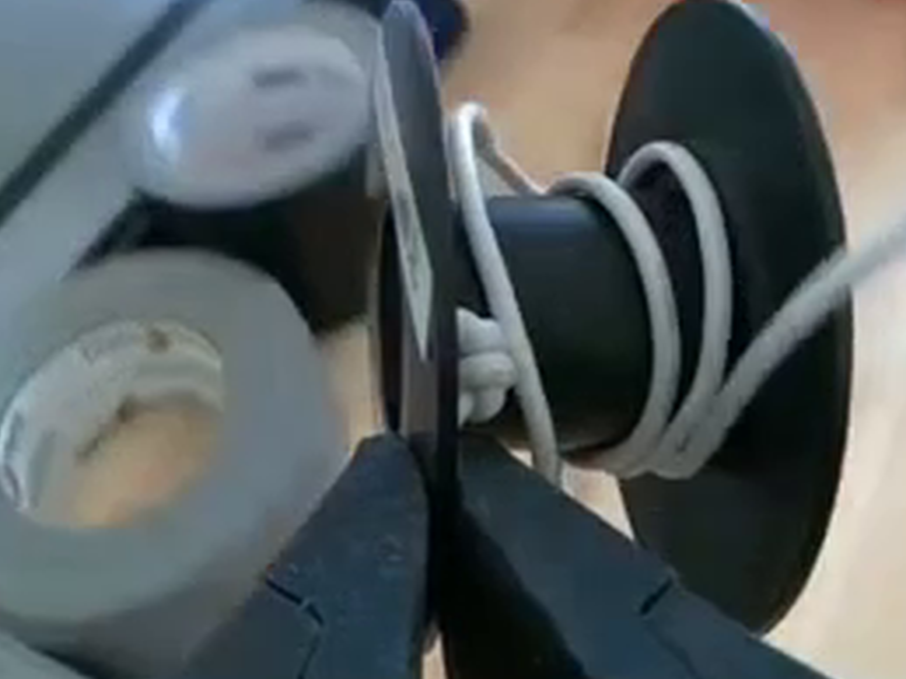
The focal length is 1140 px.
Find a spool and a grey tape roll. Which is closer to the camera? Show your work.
Spool: at (732, 523), depth ≈ 12.7 cm
Grey tape roll: at (166, 327), depth ≈ 38.9 cm
Comparison: 12.7 < 38.9
Closer to the camera: spool
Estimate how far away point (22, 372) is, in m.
0.390
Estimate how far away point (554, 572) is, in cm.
7.5
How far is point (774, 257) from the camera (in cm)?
12.4
